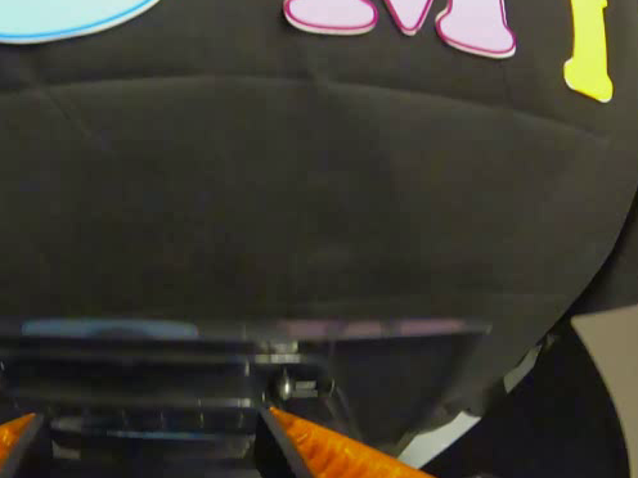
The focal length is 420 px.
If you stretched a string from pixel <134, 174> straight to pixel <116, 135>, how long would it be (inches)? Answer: Around 2.2 in, point to point.
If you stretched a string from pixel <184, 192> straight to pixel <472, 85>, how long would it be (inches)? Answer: Around 16.9 in, point to point.
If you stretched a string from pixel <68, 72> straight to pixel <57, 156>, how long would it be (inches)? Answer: Around 4.4 in, point to point.
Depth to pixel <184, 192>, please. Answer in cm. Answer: Its depth is about 47.5 cm.
